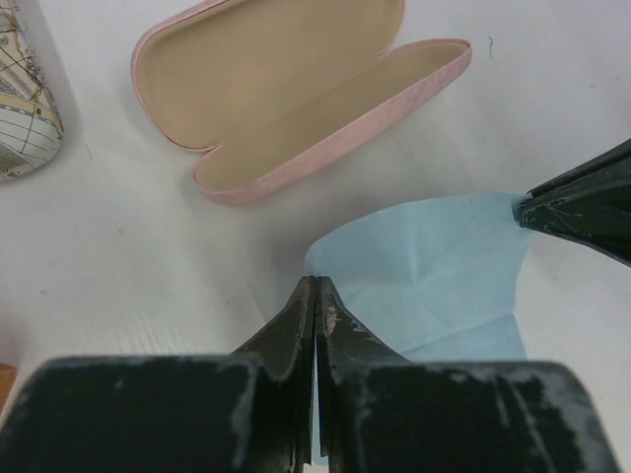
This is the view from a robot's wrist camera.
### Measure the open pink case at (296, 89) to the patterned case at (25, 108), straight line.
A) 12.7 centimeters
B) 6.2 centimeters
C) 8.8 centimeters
A

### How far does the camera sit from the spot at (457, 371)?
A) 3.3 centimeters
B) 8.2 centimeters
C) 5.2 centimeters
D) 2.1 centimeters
A

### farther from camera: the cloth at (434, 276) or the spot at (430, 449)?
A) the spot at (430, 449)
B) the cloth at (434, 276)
B

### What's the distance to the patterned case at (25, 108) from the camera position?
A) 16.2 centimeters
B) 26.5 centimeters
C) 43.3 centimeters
A

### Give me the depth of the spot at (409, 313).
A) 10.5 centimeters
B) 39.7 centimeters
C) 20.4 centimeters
C

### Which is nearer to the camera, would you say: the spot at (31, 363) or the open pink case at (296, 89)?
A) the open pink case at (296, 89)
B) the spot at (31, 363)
B

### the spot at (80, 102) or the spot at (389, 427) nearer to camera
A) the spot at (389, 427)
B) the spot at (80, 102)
A

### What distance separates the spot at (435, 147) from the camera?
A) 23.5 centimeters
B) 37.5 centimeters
A

